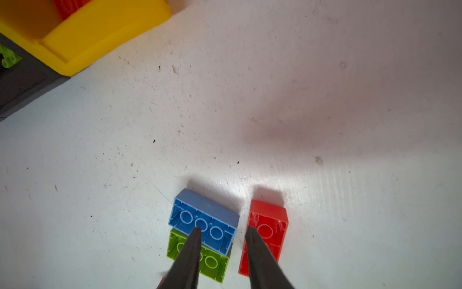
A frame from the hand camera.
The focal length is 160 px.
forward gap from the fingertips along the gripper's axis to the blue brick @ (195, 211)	5.1 cm
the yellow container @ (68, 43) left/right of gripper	Left
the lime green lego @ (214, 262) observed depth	16.3 cm
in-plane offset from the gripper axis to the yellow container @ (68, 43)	12.3 cm left, then 9.6 cm up
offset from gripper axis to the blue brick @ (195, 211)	2.4 cm left, then 3.7 cm down
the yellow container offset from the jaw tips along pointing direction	9.2 cm
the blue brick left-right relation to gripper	Left
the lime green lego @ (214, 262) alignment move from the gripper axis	0.6 cm left, then 8.5 cm down
